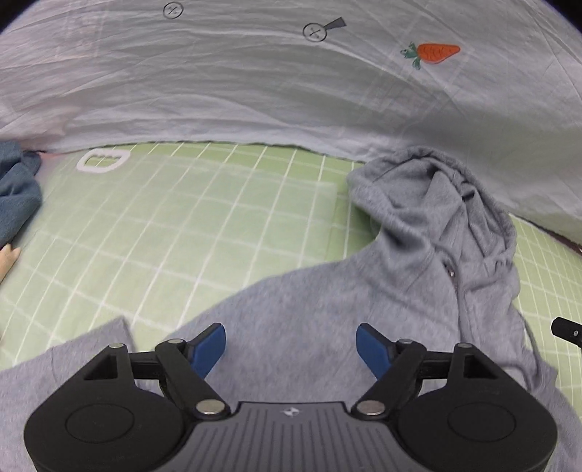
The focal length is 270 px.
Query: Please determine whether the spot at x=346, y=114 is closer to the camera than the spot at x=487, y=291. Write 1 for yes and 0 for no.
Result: 0
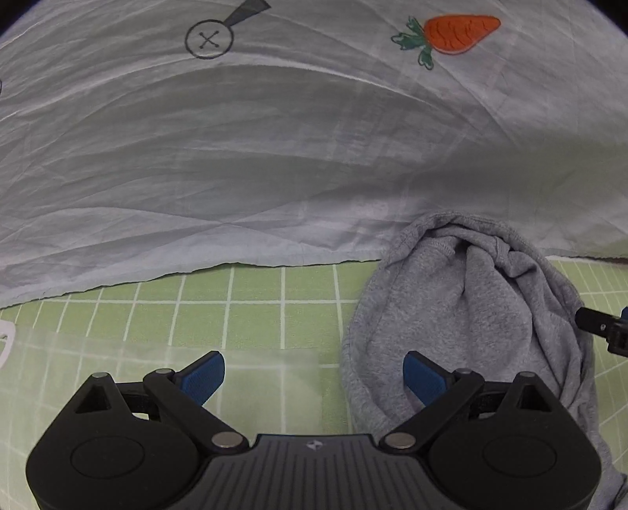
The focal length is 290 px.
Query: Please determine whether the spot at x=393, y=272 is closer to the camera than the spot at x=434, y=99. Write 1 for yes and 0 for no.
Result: 0
